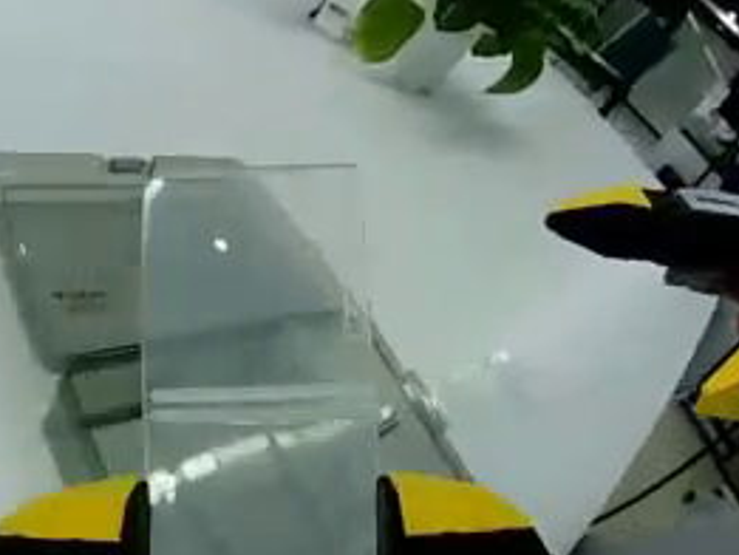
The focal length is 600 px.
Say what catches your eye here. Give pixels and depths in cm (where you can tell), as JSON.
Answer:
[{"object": "box", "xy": [80, 295], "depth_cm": 22.3}, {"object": "clear divider sheet", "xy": [253, 378]}]

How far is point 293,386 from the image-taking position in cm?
12.5

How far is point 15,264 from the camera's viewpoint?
0.207m

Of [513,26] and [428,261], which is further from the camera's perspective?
[513,26]

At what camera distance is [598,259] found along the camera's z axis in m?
0.761

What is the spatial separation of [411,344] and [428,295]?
0.060 m

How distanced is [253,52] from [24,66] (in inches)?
9.89

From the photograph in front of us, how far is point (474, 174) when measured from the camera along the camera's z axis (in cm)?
67.0

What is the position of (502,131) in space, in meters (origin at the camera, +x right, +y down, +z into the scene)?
(0.204, -0.213, 0.864)

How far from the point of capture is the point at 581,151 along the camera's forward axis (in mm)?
1151

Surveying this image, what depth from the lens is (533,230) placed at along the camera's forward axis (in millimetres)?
670

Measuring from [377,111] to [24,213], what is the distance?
1.453ft

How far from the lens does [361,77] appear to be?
2.138ft

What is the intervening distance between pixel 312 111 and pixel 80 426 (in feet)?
1.326

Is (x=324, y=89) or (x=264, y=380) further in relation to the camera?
(x=324, y=89)

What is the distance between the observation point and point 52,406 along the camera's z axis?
0.210 m

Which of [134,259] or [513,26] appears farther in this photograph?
[513,26]

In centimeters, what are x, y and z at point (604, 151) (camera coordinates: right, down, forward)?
(57.0, -28.3, 132.9)
